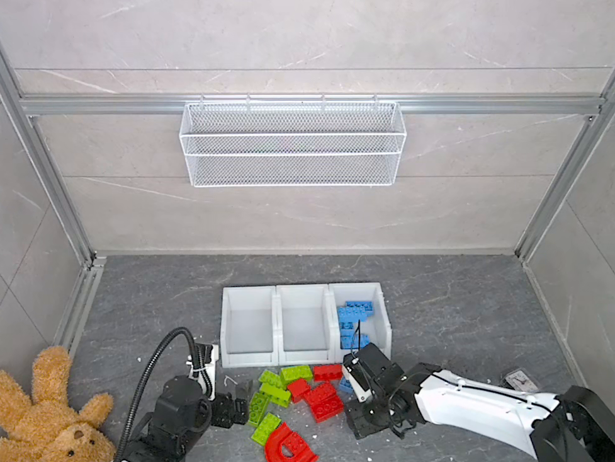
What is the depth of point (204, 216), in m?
1.176
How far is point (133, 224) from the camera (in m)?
1.198
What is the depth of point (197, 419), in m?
0.683
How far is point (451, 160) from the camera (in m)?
1.062
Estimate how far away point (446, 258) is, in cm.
122.8
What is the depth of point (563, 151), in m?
1.046
